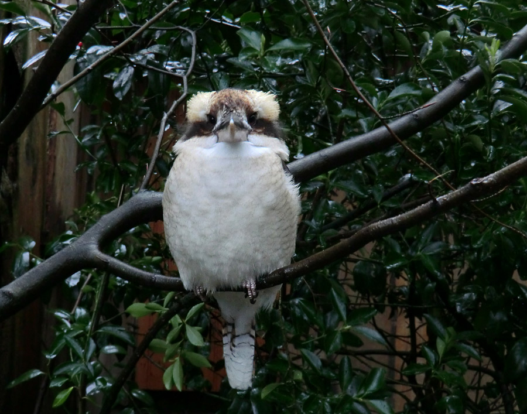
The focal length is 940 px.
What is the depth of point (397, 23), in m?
1.384
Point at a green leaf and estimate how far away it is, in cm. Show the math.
Pixel: (291, 44)
Edge pixels: (267, 49), (310, 43)
Apparent span = √((310 - 267)² + (49 - 43)²) = 43 px
True span ≈ 5.6 cm
Depth = focal length × true span / apparent span = 940 × 5.6 / 43 = 122.4 cm
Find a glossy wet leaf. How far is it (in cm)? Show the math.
Pixel: (25, 377)
Edge pixels: (6, 387), (41, 370)
Apparent span = √((41 - 6)² + (387 - 370)²) = 39 px
True span ≈ 5.4 cm
Depth = focal length × true span / apparent span = 940 × 5.4 / 39 = 130.2 cm
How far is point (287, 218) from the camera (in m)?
1.127
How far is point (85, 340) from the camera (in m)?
1.298
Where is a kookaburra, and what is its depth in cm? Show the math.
Pixel: (231, 211)
Edge pixels: (228, 89), (238, 389)
Apparent span = √((238 - 228)² + (389 - 89)²) = 300 px
True span ≈ 35.8 cm
Depth = focal length × true span / apparent span = 940 × 35.8 / 300 = 112.2 cm
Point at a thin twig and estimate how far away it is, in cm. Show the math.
Pixel: (170, 112)
Edge pixels: (141, 190), (194, 33)
Apparent span = √((194 - 141)² + (190 - 33)²) = 166 px
True span ≈ 20.7 cm
Depth = focal length × true span / apparent span = 940 × 20.7 / 166 = 117.2 cm
